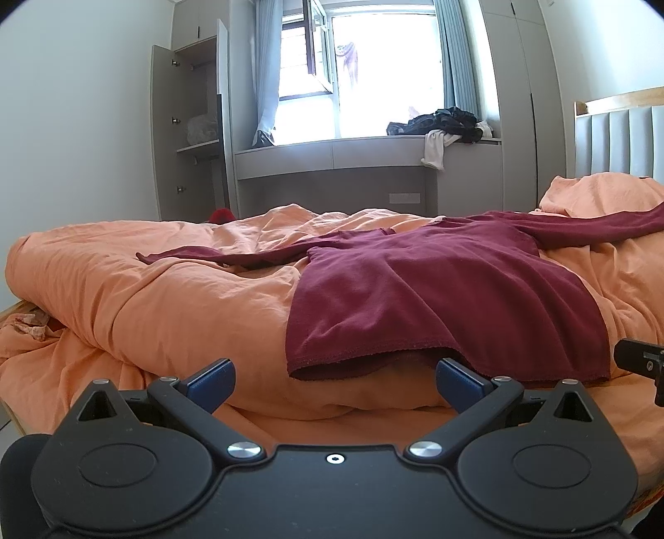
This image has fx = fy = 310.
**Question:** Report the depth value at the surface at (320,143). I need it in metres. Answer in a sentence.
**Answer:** From where the picture was taken, the surface at (320,143) is about 1.91 meters away.

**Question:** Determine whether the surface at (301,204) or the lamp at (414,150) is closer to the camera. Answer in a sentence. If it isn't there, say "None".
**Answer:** None

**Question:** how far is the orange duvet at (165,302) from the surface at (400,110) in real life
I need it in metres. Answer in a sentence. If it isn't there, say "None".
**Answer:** The surface at (400,110) and the orange duvet at (165,302) are 2.67 meters apart.

